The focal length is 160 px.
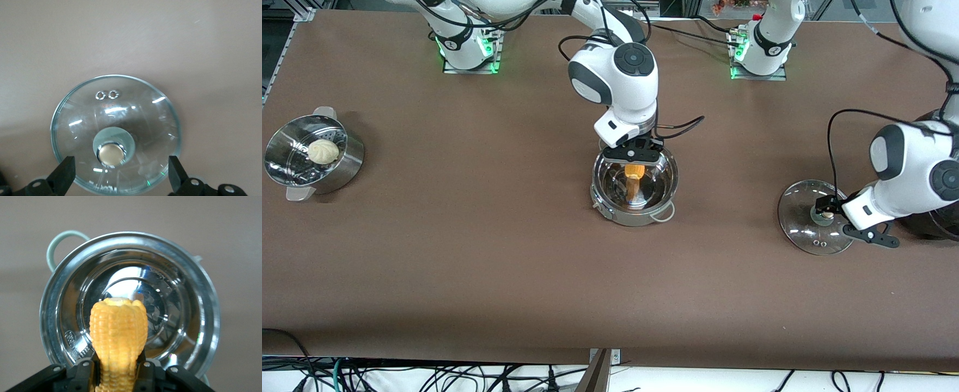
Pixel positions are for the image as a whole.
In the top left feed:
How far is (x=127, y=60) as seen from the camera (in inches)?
10.45

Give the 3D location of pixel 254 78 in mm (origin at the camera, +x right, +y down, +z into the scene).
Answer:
(211, -36, 270)

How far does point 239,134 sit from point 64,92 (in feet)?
1.070

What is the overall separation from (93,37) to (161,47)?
0.370 ft

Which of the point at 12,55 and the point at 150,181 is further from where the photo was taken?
the point at 150,181

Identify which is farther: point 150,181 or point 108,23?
point 150,181

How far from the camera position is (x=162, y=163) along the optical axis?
0.982 ft

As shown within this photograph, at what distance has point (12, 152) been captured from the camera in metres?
0.299

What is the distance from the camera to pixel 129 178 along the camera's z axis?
0.307 metres

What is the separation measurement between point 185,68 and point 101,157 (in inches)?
7.83

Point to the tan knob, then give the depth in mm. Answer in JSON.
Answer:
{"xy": [111, 154], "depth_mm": 238}

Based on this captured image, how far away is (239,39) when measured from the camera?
0.258m

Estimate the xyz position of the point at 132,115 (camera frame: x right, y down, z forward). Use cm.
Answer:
(0.0, 2.8, 28.2)

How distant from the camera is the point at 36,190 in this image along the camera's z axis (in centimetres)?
9.8

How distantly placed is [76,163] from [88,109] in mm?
111

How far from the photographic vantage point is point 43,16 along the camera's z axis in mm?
253

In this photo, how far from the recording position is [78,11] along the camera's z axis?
251 millimetres

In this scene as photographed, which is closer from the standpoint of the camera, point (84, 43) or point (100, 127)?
point (84, 43)
